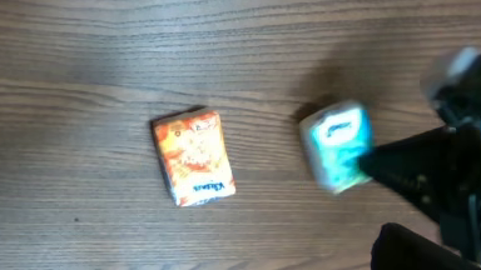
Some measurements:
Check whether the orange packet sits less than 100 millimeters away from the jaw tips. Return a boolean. False
